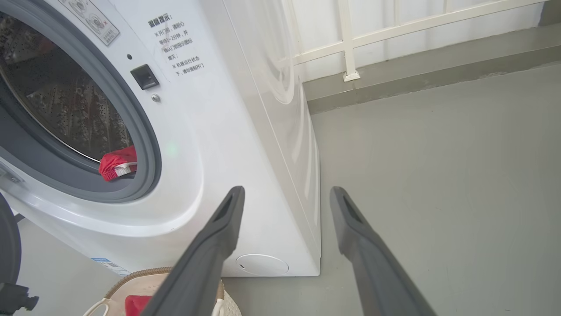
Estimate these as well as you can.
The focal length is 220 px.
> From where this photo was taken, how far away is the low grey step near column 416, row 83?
Approx. 85.0 centimeters.
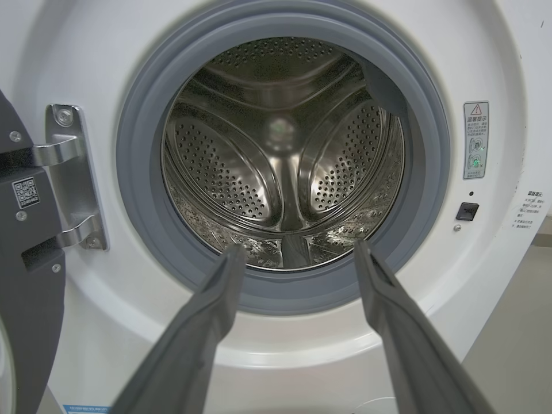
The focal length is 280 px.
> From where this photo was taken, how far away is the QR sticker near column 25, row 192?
Approx. 22.1 centimeters.
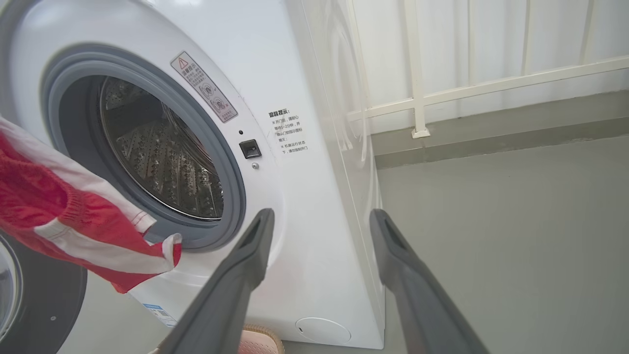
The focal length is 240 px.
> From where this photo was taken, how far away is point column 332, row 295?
Approx. 38.1 centimeters.
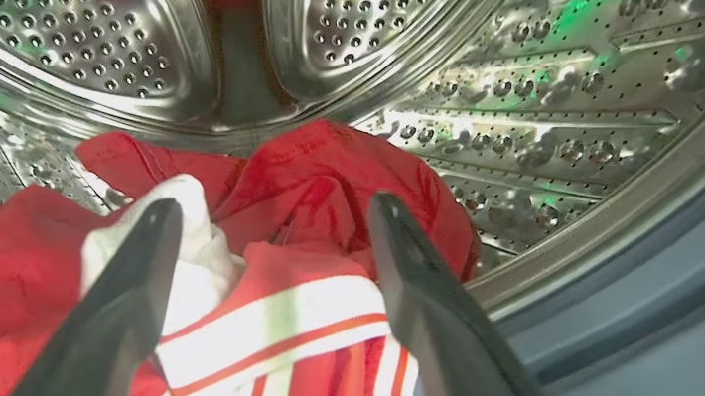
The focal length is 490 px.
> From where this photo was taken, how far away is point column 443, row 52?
Approx. 39.8 centimeters.
